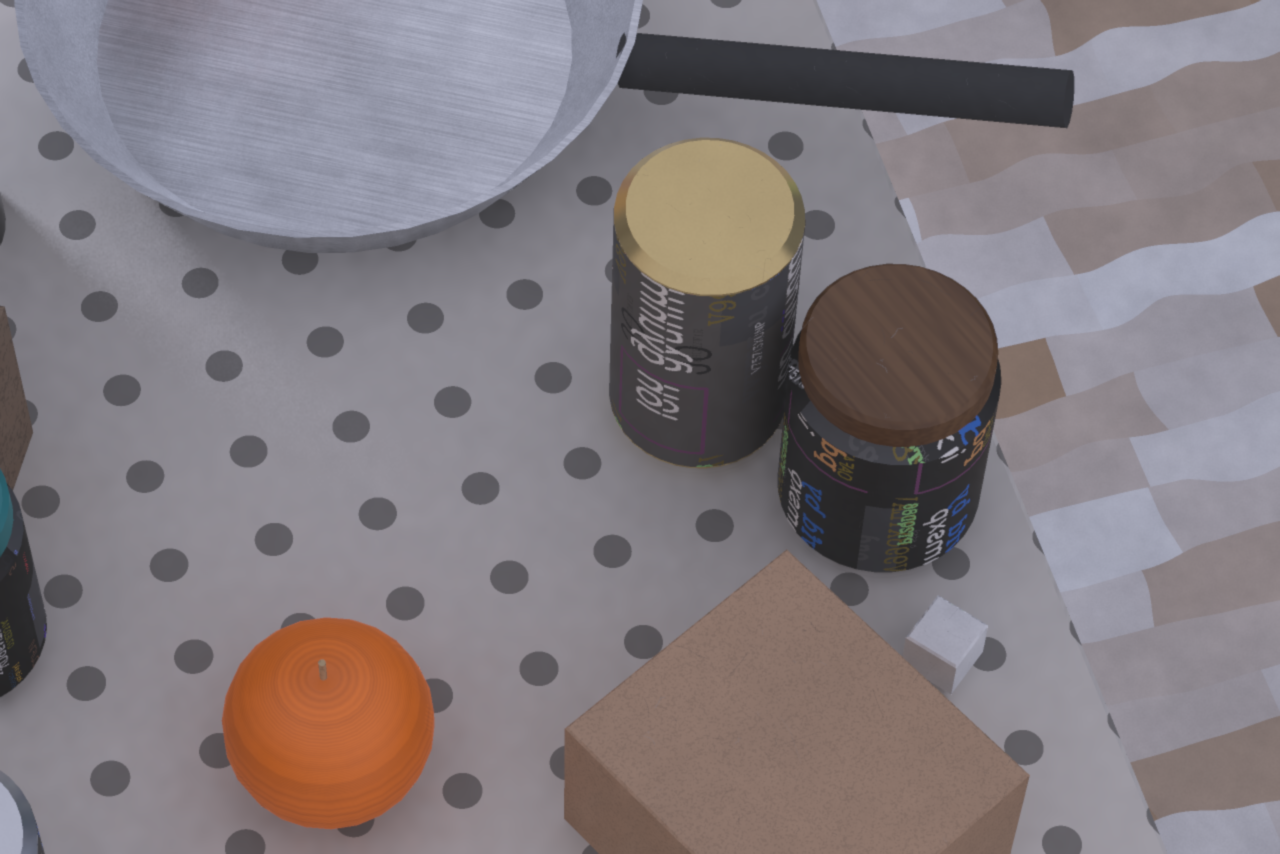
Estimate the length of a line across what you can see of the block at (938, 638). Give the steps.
Real span ~ 2.4 cm
Edges: (917, 622), (972, 663)
Span in the image = sqrt((972 - 917)**2 + (663 - 622)**2) = 69 px
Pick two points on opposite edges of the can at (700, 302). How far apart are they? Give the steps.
Real span ~ 6.5 cm
Edges: (611, 300), (796, 305)
Span in the image = sqrt((796 - 611)**2 + (305 - 300)**2) = 185 px
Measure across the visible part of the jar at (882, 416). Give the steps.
Real span ~ 7.2 cm
Edges: (785, 402), (991, 433)
Span in the image = sqrt((991 - 785)**2 + (433 - 402)**2) = 208 px
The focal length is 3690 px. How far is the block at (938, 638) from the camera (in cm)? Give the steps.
Depth = focal length * real span / span in the image = 3690 * 2.4 / 69 = 128.3 cm
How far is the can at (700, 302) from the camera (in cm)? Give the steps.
Depth = focal length * real span / span in the image = 3690 * 6.5 / 185 = 129.6 cm
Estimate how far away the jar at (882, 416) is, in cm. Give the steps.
Depth = focal length * real span / span in the image = 3690 * 7.2 / 208 = 127.7 cm
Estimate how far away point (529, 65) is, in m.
1.444
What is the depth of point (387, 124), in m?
1.428
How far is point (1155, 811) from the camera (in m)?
2.141
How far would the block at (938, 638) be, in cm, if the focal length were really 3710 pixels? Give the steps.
Depth = focal length * real span / span in the image = 3710 * 2.4 / 69 = 129.0 cm
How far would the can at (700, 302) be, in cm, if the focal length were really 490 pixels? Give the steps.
Depth = focal length * real span / span in the image = 490 * 6.5 / 185 = 17.2 cm
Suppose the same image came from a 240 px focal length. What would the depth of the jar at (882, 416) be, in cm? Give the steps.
Depth = focal length * real span / span in the image = 240 * 7.2 / 208 = 8.3 cm
